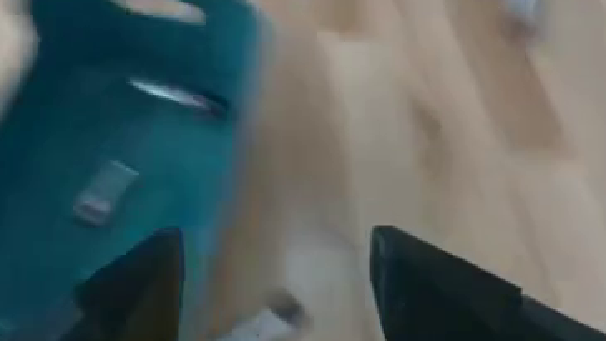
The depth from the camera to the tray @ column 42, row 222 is 30 cm.
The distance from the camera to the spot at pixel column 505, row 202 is 32 cm.
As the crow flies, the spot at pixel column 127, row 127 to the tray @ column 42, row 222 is 8 cm.
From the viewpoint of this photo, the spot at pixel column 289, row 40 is 36 cm away.
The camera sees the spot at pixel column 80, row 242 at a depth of 29 cm.
